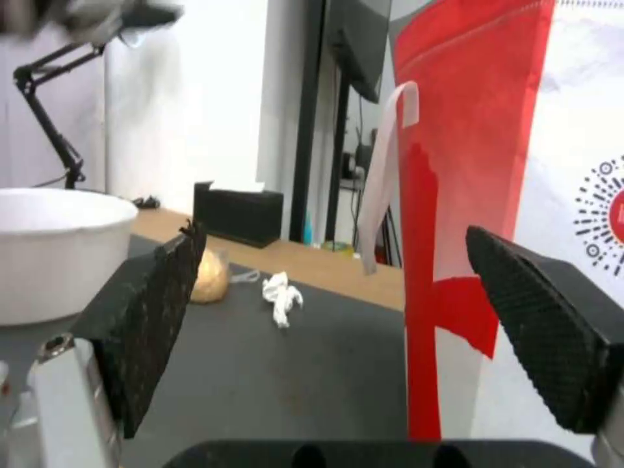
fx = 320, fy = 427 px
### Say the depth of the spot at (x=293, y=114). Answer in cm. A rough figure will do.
114 cm

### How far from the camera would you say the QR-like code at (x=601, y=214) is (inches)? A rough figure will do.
6 in

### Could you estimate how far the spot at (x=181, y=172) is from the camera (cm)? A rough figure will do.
101 cm

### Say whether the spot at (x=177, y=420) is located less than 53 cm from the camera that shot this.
Yes

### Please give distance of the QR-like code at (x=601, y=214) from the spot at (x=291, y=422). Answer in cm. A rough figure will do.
28 cm

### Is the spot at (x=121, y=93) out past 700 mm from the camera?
Yes

